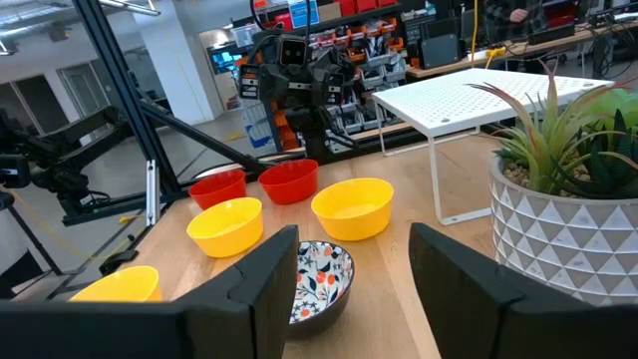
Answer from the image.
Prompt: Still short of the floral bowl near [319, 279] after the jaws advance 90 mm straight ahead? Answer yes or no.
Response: Yes

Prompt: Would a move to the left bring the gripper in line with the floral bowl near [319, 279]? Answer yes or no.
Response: Yes

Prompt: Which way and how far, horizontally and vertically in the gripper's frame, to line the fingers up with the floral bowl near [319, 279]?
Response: Left: 12 mm, down: 163 mm

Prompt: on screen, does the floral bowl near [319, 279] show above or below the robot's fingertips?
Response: Below

